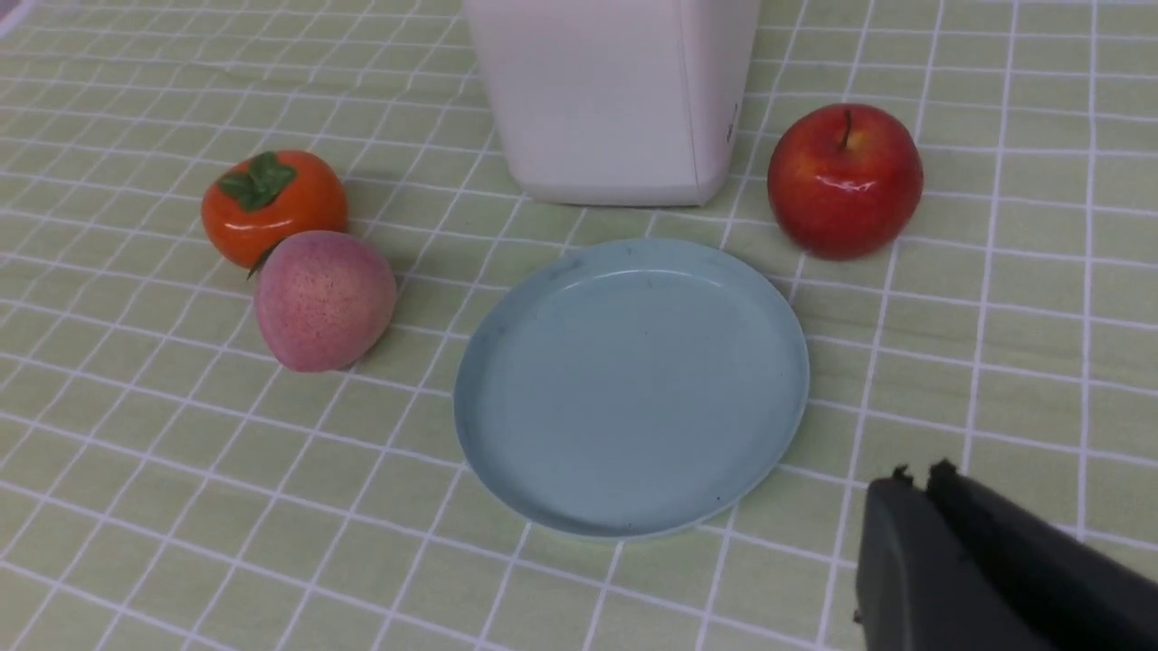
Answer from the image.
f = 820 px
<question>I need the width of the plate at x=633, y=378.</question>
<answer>0.186 meters.</answer>
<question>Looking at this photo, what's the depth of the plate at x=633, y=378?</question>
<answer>0.442 meters.</answer>
